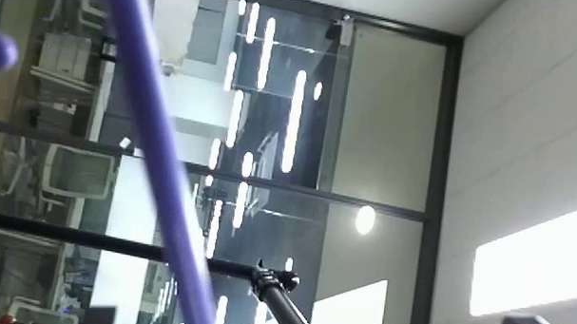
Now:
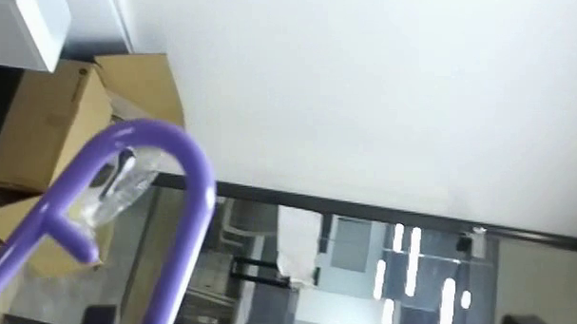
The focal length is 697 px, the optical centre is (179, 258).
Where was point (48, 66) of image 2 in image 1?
out of view
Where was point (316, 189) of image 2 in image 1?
out of view
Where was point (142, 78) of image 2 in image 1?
out of view
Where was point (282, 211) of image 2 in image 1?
out of view
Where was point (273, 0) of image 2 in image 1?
out of view
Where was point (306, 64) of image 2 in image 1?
out of view
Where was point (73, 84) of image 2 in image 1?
out of view
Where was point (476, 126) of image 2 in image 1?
out of view
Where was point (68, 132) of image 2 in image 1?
out of view
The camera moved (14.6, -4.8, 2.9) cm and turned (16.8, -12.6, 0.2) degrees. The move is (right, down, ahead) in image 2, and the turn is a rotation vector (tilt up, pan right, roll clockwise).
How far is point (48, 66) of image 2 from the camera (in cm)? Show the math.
Match in image 1: out of view, so can't triangulate
Depth by eye ≈ 232.8 cm
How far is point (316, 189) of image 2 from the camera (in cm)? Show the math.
Match in image 1: out of view, so can't triangulate
Depth by eye ≈ 345.3 cm
